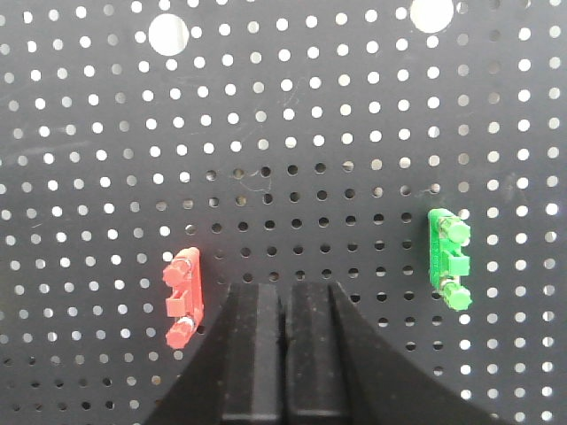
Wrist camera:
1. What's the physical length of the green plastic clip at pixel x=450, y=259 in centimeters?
5.3
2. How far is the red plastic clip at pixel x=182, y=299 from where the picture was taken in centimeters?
23.6
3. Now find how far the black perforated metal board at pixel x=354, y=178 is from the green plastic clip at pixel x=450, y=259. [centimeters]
6.9
